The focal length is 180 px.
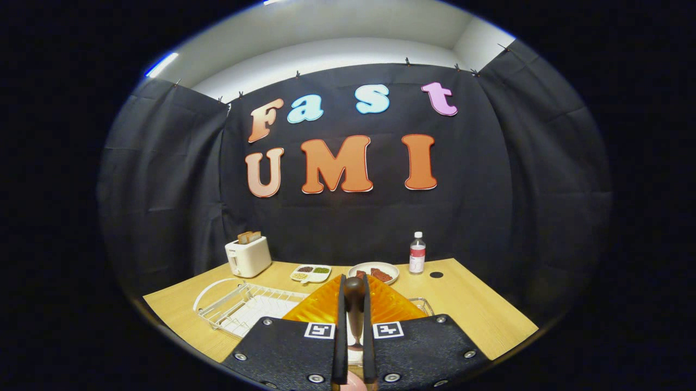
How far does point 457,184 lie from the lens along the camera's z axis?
72.3cm

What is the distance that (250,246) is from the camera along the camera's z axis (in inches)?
22.70

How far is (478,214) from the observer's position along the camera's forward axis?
702mm

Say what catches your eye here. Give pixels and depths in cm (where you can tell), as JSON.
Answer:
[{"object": "wooden table", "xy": [478, 309], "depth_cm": 29.1}, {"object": "water bottle", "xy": [417, 253]}, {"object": "white wire dish rack", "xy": [239, 309]}, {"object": "dark brown spoon", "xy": [354, 296], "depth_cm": 10.3}, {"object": "small divided dish", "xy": [311, 272], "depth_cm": 64.2}, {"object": "orange ribbed plate", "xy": [394, 308], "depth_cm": 8.6}]

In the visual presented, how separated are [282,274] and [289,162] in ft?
1.981

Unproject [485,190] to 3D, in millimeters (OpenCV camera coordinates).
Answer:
(644, -68, 692)

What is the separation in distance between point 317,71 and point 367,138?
737mm

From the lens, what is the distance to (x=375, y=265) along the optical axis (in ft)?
2.236

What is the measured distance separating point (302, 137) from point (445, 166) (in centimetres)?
71.9

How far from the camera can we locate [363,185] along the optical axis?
78.0 centimetres

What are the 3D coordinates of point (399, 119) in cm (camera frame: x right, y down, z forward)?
(22.4, -46.4, 76.2)

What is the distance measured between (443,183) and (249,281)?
3.081 ft

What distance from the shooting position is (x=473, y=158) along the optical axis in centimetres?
70.4

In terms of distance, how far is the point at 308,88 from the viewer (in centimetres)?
85.7

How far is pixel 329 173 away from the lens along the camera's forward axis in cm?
80.2

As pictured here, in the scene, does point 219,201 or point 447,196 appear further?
point 219,201

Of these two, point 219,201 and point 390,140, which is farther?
point 219,201

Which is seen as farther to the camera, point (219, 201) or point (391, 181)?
point (219, 201)
